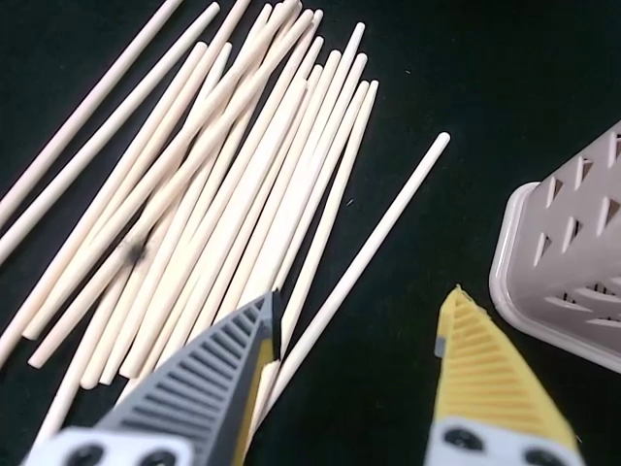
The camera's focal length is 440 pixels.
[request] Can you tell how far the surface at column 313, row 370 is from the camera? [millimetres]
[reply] 168 millimetres
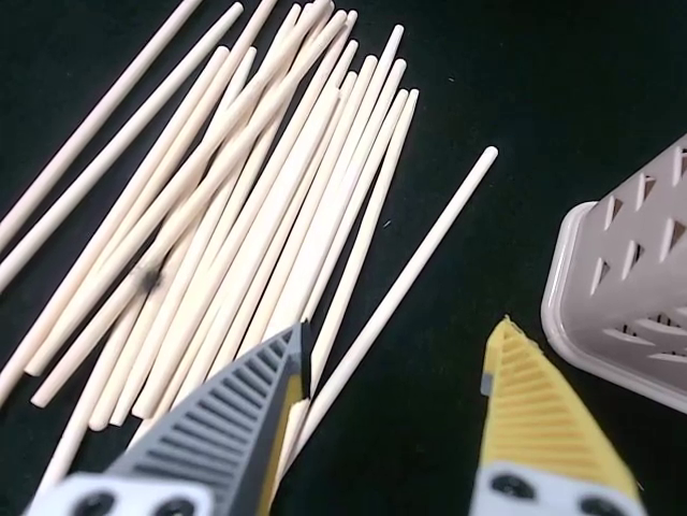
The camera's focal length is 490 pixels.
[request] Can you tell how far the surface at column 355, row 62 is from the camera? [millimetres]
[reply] 218 millimetres
